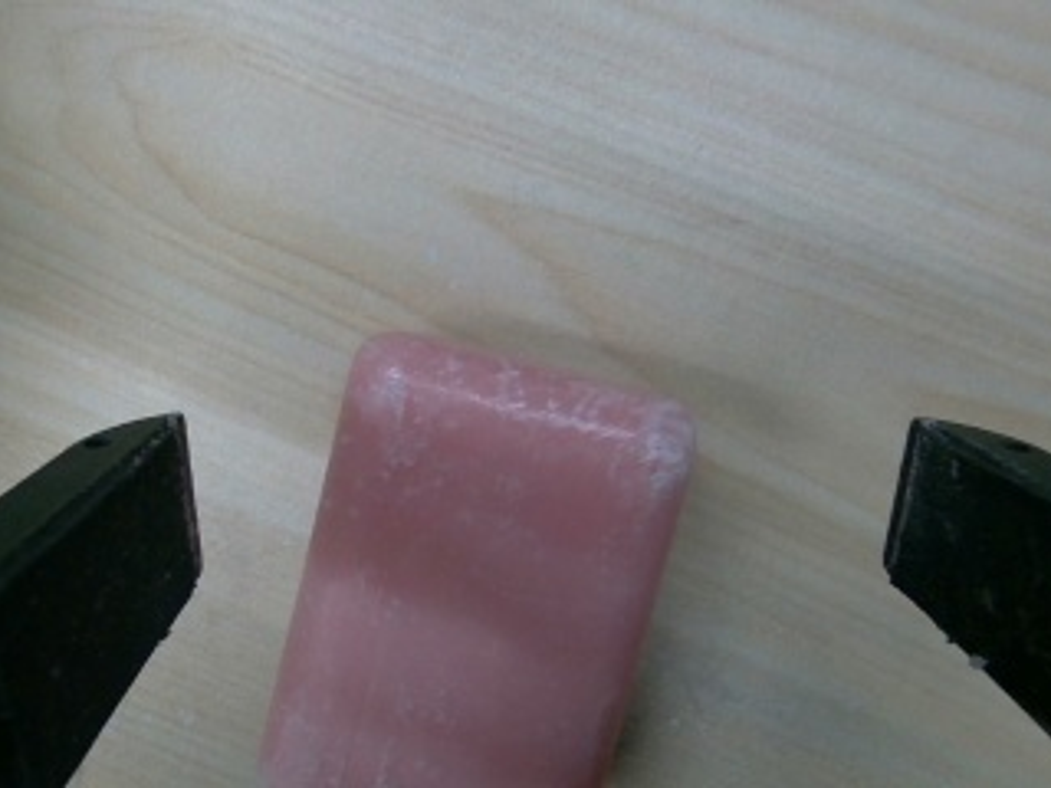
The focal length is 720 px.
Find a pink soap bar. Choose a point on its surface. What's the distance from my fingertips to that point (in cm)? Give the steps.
Where the fingertips would meet: pixel (534, 435), depth ≈ 11.2 cm
Pink soap bar: pixel (507, 481), depth ≈ 10.7 cm
Forward = object depth - fingertip depth = 10.7 - 11.2 = -0.5 cm
Right of the fingertips ≈ -0.4 cm
Down from the fingertips ≈ 0.7 cm
Total distance = sqrt(forward^2 + right^2 + down^2) = sqrt((-0.5)^2 + (-0.4)^2 + 0.7^2) = 0.9 cm
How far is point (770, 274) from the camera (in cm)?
12.9
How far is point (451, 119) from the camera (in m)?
0.131
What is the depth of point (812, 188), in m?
0.127
